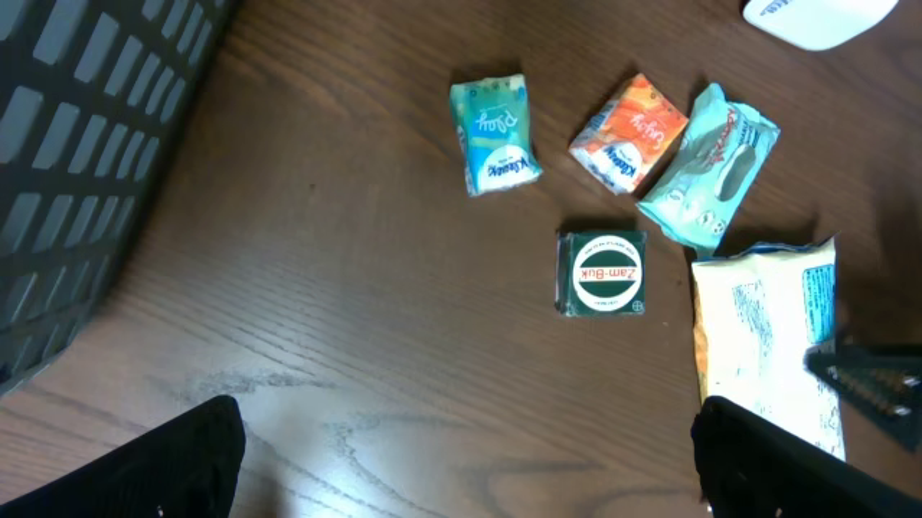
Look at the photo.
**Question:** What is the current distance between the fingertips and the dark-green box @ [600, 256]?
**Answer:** about 26.6 centimetres

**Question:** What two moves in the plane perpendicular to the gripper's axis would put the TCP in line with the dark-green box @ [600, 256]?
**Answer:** right 9.8 centimetres, down 7.5 centimetres

